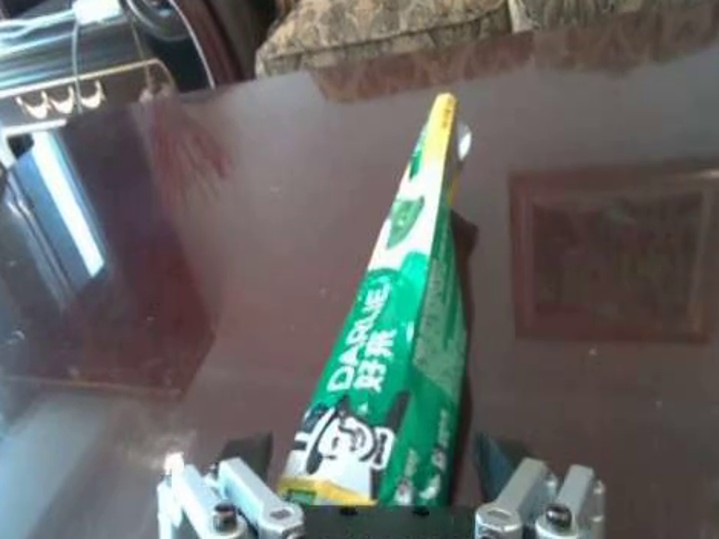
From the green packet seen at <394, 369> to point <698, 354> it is 15.0 centimeters.
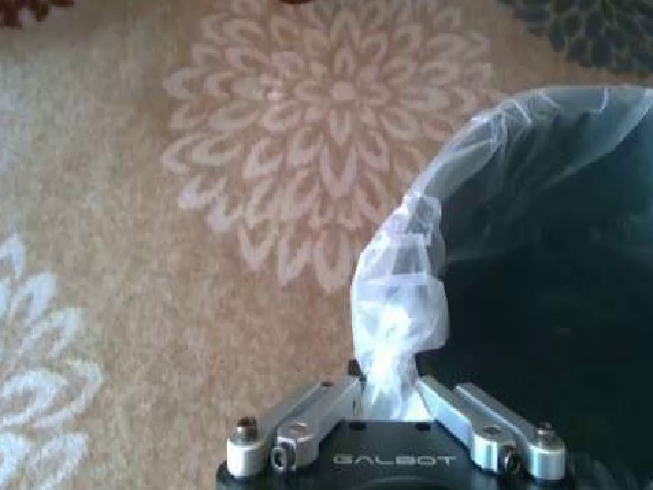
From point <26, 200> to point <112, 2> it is 27.9 centimeters.
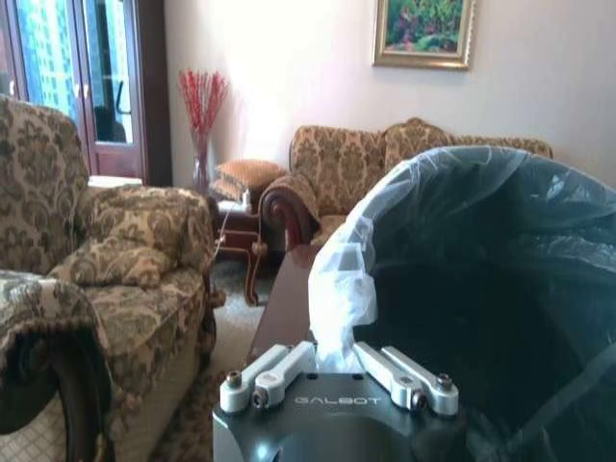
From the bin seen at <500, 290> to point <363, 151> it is 234.3 centimeters.
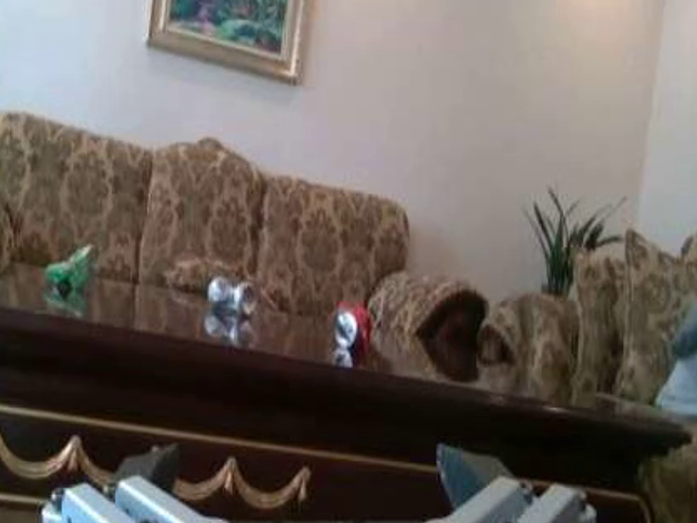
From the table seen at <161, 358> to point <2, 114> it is 214.2 centimeters.
